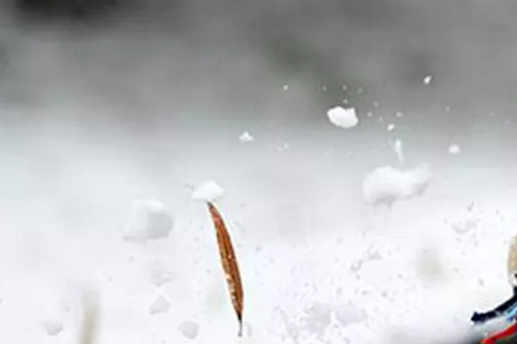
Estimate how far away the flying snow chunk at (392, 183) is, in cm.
654.1
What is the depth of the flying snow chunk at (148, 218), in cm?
662.9
